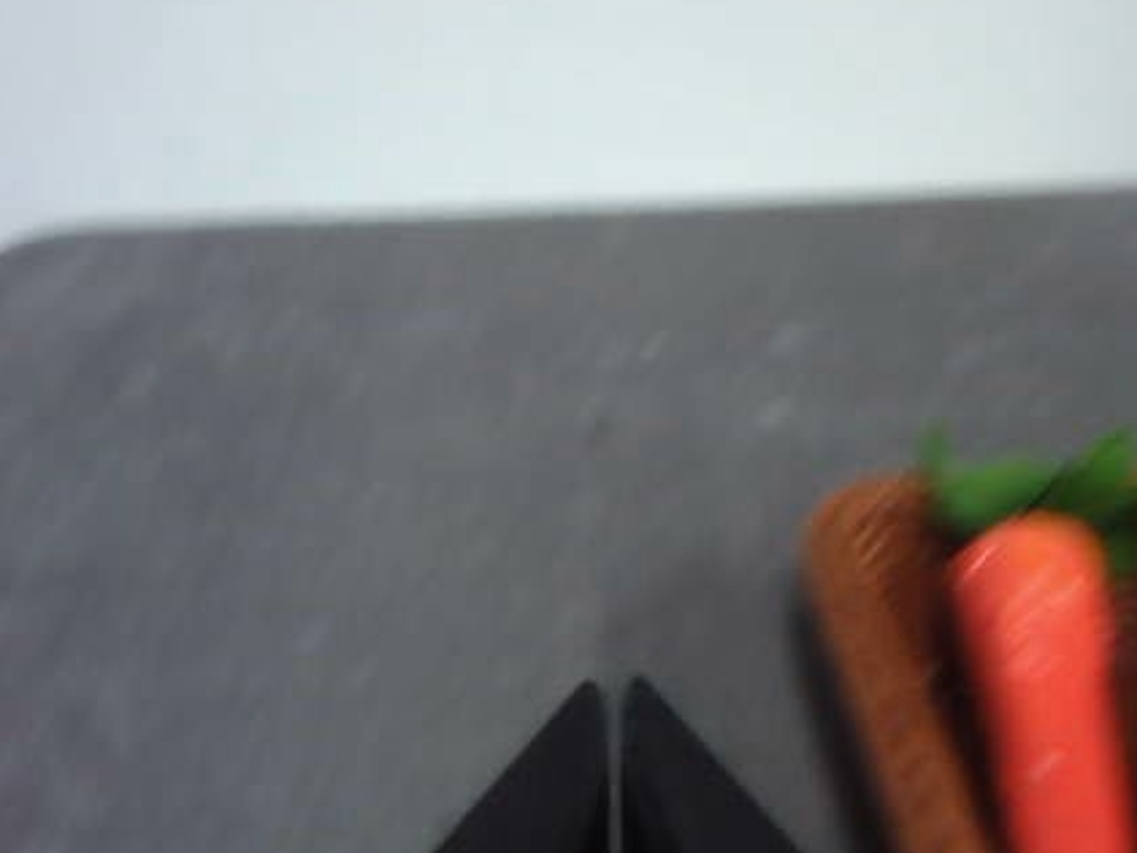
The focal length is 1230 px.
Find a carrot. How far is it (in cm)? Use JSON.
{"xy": [1032, 580], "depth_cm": 31.8}
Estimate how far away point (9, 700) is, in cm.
38.9
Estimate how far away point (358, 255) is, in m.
0.71
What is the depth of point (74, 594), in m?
0.43
